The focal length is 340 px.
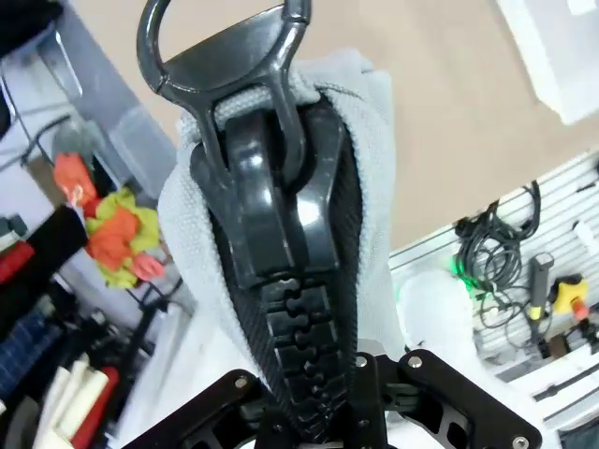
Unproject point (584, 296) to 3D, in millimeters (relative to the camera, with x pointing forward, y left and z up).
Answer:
(588, -667, -157)

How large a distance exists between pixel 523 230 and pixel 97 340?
2496mm

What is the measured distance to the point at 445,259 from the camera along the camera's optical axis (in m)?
0.631

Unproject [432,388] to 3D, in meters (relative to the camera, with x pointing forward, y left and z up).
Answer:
(0.089, -0.039, -0.047)

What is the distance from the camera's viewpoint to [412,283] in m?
0.660

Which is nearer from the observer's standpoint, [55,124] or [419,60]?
[419,60]

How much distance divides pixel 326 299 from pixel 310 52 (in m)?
0.346

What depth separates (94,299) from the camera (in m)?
2.070

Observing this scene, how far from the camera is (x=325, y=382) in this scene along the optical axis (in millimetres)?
75

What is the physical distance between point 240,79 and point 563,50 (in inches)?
17.60

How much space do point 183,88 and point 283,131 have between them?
25 millimetres

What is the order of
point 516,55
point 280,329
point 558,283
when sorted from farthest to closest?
point 558,283 → point 516,55 → point 280,329

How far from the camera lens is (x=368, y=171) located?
7.2 cm

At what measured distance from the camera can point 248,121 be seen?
0.064 meters

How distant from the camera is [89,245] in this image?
132.7 cm

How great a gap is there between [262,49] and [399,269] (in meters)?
0.649

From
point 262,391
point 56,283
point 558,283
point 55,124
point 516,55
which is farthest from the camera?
point 56,283

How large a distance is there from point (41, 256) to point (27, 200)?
2.934ft

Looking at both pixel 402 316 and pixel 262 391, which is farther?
pixel 402 316

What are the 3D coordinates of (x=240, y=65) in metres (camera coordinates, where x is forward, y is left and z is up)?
(0.063, 0.012, 0.033)

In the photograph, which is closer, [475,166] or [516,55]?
[516,55]

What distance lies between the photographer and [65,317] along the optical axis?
2.091 meters

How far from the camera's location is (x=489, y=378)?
44.0 centimetres
